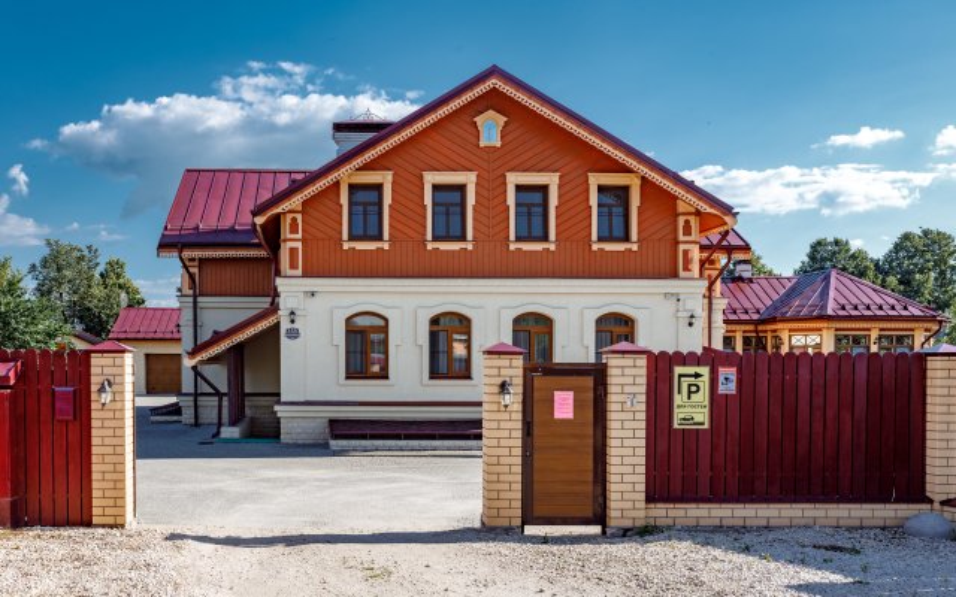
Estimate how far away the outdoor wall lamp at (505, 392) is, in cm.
791.8
